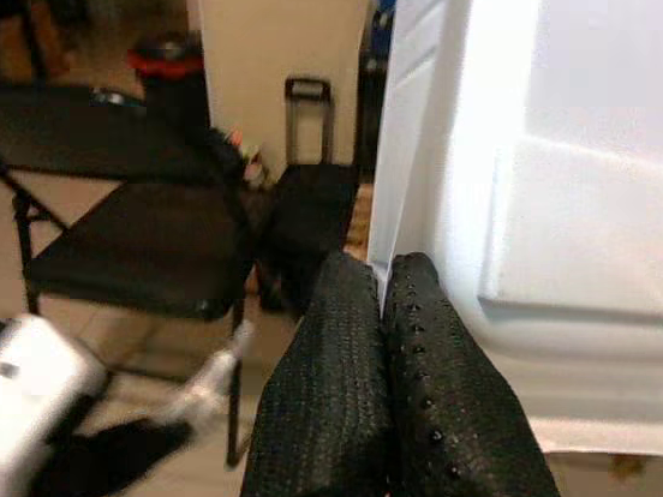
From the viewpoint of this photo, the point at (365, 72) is 807 mm away.
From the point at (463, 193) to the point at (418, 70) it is 26 mm.
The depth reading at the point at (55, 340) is 199 mm.
